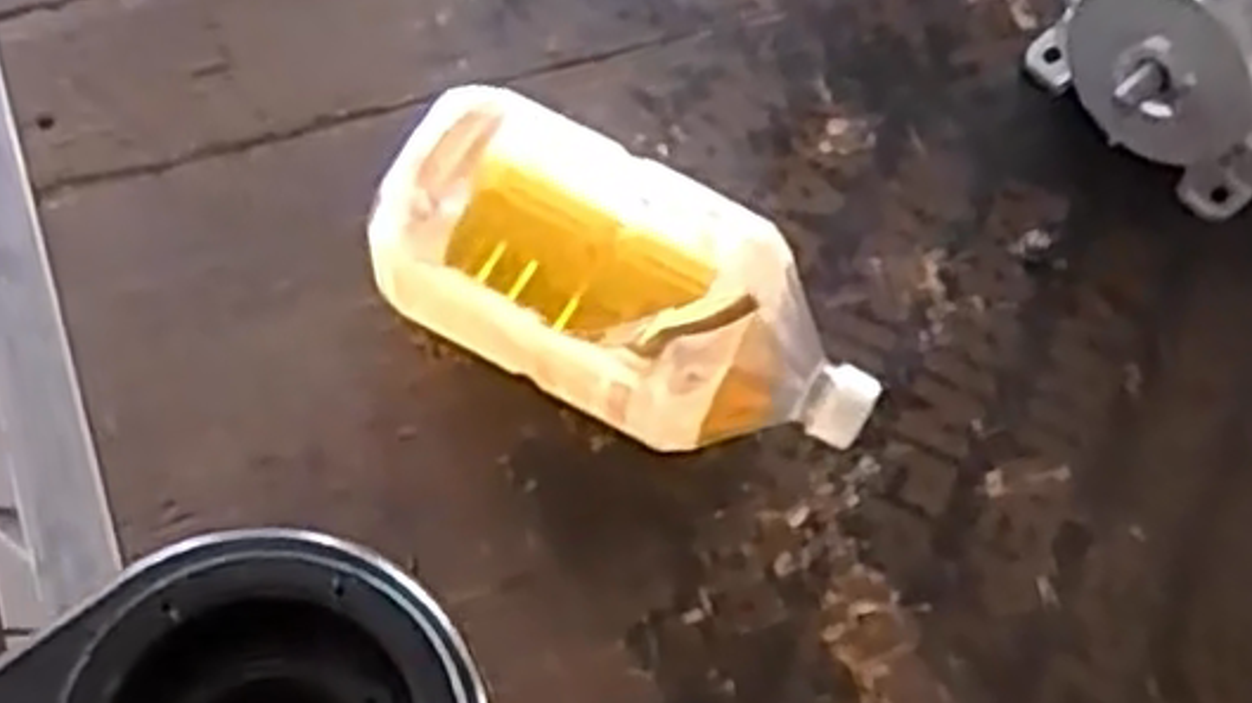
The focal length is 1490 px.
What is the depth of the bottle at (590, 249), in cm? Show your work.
Endpoints: (385, 170), (869, 423)
Actual size: about 22.3 cm
Apparent size = sqrt((869 - 385)^2 + (423 - 170)^2) = 546 px
Depth = focal length * actual size / apparent size = 1490 * 22.3 / 546 = 60.9 cm
